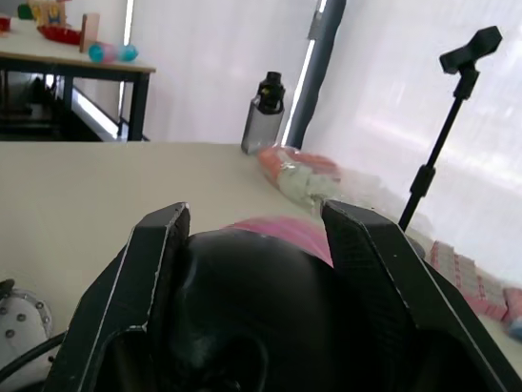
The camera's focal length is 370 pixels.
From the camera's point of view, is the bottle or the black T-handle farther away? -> The bottle.
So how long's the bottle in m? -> ~0.205 meters.
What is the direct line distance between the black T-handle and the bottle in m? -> ~0.888 meters.
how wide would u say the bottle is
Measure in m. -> ~0.087 meters.
